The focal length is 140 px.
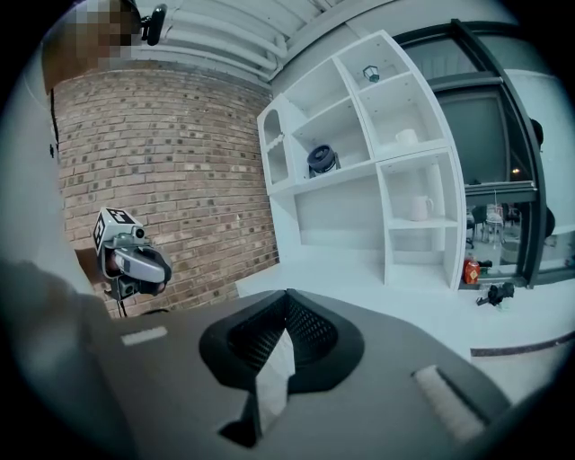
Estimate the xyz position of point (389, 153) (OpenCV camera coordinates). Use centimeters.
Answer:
(37.6, -27.2, 40.2)

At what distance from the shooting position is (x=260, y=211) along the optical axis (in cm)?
106.5

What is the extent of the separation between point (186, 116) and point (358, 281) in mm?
1449

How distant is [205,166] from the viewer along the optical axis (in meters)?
0.772

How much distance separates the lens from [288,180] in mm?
782

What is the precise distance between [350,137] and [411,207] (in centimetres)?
55.3

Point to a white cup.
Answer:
[420,207]

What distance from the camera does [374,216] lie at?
0.736 m

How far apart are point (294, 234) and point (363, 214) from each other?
544 mm

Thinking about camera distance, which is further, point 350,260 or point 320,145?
point 350,260

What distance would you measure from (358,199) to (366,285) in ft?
1.671

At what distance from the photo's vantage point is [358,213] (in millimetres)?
800

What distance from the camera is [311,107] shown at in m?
0.816

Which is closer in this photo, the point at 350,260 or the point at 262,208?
the point at 350,260

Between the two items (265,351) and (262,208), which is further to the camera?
(262,208)

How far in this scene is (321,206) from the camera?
98.5cm

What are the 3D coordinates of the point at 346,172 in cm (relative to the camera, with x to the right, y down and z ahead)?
(26.6, -25.0, 57.5)

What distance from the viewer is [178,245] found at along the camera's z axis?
25.95 inches
